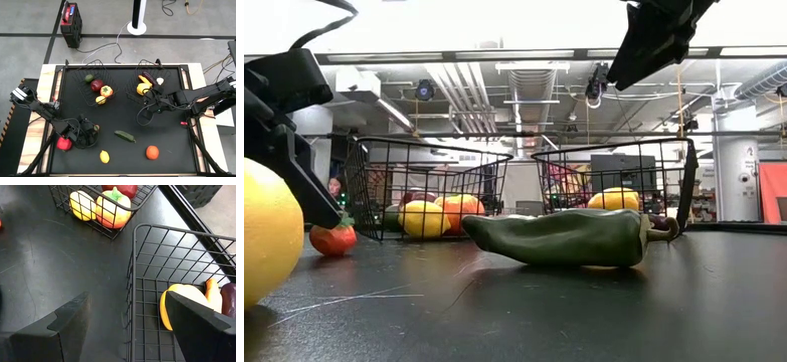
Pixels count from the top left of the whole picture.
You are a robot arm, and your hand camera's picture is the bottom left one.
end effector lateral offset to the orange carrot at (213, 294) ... Right: 17.5 cm.
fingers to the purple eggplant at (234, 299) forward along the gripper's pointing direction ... 17.3 cm.
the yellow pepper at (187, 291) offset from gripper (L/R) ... Right: 10.7 cm.
